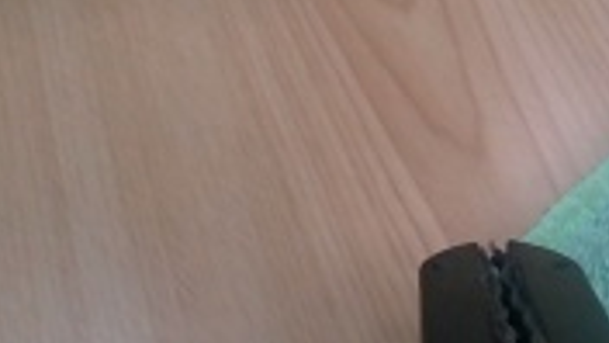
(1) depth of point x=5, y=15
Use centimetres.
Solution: 19
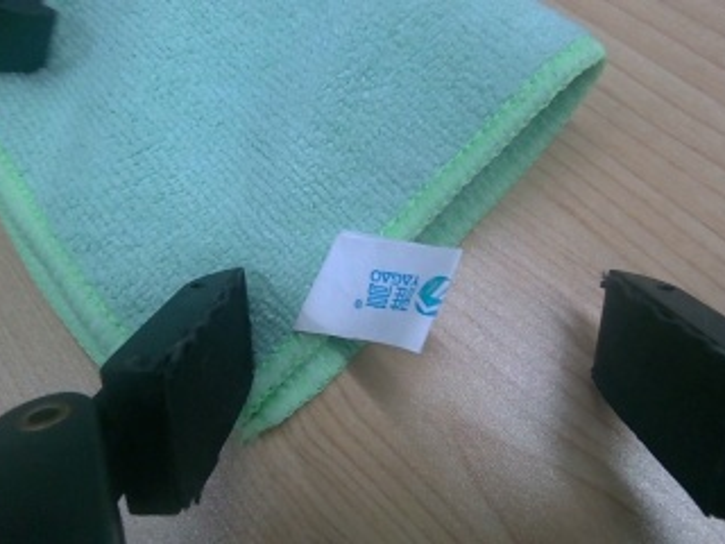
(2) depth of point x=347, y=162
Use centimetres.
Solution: 10
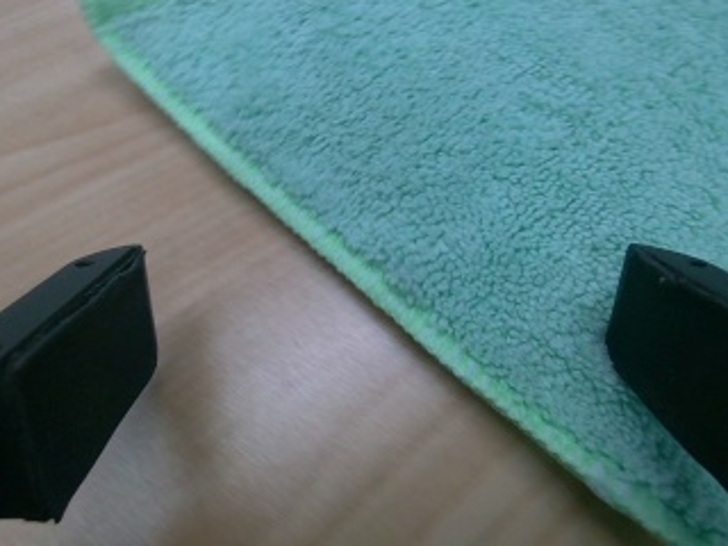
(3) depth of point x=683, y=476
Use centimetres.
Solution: 8
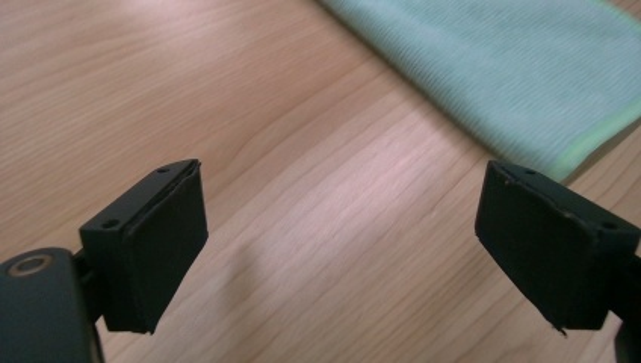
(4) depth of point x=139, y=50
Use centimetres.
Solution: 17
